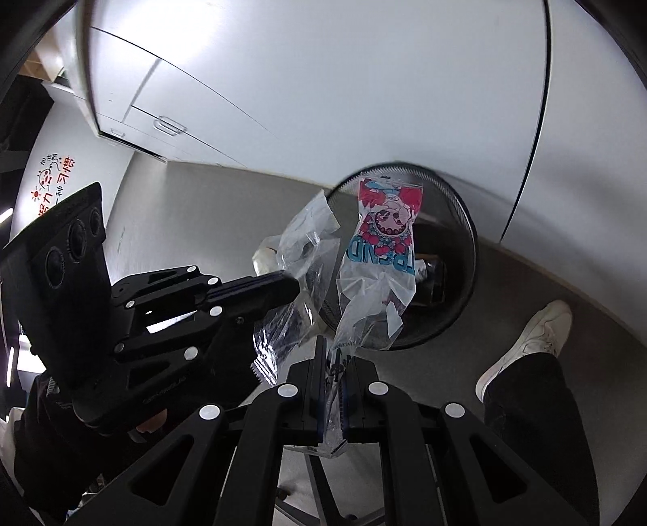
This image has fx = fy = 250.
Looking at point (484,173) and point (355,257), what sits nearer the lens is point (355,257).
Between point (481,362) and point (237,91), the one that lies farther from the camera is point (481,362).
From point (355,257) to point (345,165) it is 31.3 cm.
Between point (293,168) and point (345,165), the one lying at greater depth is point (293,168).
